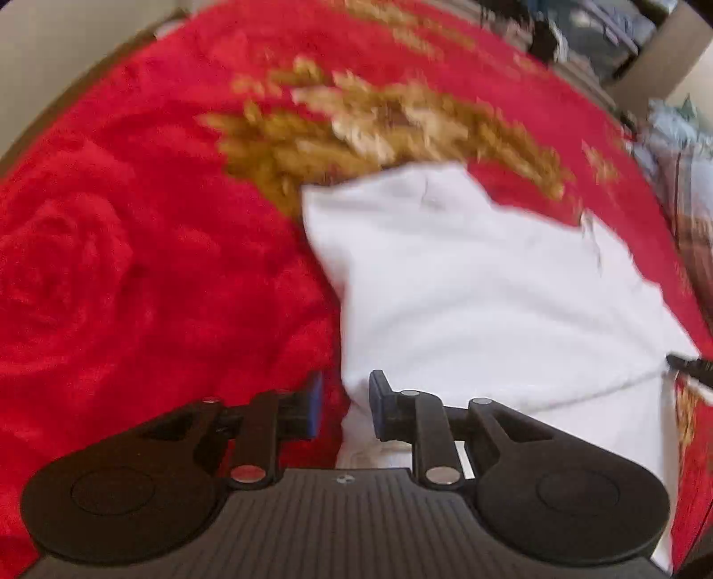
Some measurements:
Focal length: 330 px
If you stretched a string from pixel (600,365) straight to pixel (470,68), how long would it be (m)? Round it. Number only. 0.60
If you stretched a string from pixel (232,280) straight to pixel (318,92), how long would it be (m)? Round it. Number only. 0.24
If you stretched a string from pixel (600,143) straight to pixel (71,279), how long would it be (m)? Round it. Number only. 1.14
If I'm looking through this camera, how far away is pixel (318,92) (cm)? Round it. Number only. 30
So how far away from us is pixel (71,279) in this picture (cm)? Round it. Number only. 14
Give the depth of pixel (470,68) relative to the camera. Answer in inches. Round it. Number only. 20
